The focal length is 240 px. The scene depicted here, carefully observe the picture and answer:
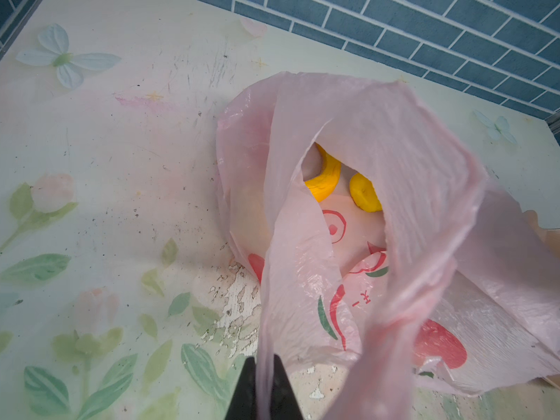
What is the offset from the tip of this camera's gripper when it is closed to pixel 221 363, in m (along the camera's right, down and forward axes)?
(-0.052, 0.088, 0.136)

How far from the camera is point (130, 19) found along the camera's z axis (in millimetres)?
394

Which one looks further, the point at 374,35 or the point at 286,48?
the point at 374,35

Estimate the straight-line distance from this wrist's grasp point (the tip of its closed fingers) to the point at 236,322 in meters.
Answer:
0.171

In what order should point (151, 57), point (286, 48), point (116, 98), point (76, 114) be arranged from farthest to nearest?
point (286, 48)
point (151, 57)
point (116, 98)
point (76, 114)

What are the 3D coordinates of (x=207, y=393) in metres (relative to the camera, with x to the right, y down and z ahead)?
(-0.070, 0.165, 0.211)

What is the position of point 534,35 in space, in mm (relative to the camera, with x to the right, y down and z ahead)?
(526, -337, 571)

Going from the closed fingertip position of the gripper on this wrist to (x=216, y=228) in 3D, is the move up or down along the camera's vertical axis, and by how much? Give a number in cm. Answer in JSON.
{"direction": "up", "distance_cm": 3.6}

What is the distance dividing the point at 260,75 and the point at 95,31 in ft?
0.850

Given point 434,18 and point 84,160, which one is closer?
point 84,160

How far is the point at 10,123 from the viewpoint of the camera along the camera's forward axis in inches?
10.28

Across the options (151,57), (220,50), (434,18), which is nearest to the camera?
(151,57)

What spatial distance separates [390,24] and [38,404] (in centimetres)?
76.3

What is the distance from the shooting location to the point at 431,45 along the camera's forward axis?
0.579 m

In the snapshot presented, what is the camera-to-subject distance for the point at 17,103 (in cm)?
27.4

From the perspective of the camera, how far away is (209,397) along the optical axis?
0.210 meters

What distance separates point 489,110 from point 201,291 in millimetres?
771

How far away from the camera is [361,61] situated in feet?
1.815

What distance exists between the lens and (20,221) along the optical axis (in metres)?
0.221

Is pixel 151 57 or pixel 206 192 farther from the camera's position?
pixel 151 57

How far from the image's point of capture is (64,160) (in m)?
0.262

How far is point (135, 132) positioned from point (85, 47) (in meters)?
0.161

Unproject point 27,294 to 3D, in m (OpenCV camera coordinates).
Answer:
(-0.238, 0.074, 0.198)

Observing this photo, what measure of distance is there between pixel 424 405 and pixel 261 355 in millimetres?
302

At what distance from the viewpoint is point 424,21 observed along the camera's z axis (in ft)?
1.768

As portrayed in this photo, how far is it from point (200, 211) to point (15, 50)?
326mm

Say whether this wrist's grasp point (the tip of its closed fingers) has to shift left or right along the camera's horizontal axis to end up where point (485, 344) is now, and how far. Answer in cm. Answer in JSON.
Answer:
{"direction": "right", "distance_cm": 19.4}
